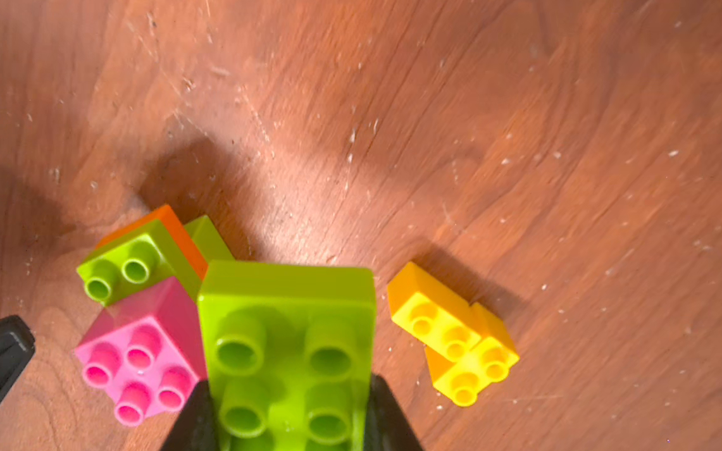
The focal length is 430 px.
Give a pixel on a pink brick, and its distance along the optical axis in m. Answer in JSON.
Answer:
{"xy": [136, 361], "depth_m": 0.128}

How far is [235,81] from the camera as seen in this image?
0.144 metres

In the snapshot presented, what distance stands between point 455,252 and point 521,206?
0.097 feet

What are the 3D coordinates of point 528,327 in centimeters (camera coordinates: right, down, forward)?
(6.8, 3.8, 20.0)

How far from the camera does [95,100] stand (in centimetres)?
14.4

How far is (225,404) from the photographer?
0.264 ft

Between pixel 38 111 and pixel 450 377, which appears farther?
pixel 450 377

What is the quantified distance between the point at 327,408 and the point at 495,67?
0.116 meters

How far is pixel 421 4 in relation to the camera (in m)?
0.136

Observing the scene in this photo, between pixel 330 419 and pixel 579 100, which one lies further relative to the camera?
pixel 579 100

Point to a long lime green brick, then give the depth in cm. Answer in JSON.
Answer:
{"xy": [286, 395], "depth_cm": 8.4}

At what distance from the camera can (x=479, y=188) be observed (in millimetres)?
168

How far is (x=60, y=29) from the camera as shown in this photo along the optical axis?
13.1cm

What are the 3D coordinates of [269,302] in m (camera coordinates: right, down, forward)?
(-0.017, 0.012, 0.075)

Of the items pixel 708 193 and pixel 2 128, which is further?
pixel 708 193

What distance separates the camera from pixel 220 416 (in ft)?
0.265

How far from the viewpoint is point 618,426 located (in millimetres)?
228

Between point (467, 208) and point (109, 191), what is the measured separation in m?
0.143

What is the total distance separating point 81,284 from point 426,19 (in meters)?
0.179
